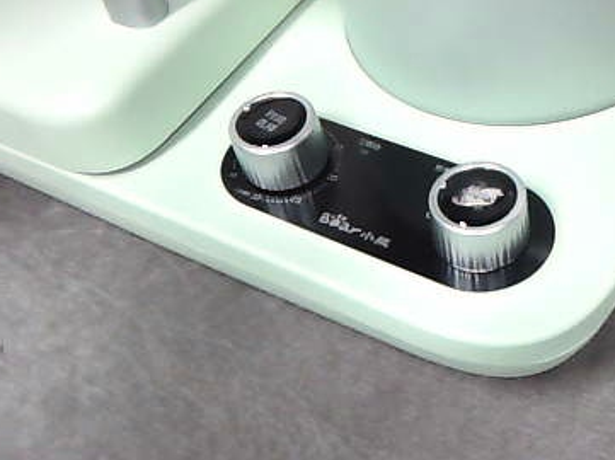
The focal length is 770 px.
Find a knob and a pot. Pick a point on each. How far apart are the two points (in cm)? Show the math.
Knob: at (278, 138), depth ≈ 28.1 cm
Pot: at (489, 19), depth ≈ 25.8 cm
Gap in the image plane ≈ 8.3 cm
Depth gap = 28.1 - 25.8 = 2.3 cm
Straight-line distance = √(gap in the image plane² + depth gap²) = √(8.3² + 2.3²) = 8.6 cm
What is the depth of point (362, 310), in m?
0.267
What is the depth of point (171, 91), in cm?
30.4
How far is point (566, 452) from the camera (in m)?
0.282
